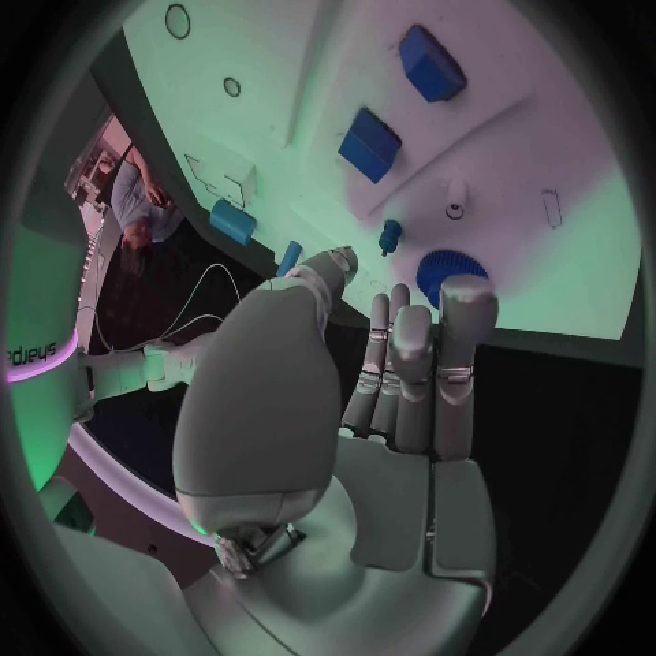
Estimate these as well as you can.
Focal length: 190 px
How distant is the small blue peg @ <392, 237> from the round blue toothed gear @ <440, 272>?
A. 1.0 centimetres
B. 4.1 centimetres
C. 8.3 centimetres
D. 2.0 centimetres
B. 4.1 centimetres
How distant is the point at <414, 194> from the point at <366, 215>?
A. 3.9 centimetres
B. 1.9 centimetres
A. 3.9 centimetres
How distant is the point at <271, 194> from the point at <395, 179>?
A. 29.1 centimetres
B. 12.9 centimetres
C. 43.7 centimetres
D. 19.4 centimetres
B. 12.9 centimetres
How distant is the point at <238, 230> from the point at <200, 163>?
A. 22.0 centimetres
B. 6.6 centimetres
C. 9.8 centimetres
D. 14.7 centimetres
C. 9.8 centimetres
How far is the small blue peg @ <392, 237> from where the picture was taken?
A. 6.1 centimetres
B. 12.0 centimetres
B. 12.0 centimetres
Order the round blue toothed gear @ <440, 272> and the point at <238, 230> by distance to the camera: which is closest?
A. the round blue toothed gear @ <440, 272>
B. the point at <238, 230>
A. the round blue toothed gear @ <440, 272>
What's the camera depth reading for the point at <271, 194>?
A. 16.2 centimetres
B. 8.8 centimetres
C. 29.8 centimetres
A. 16.2 centimetres
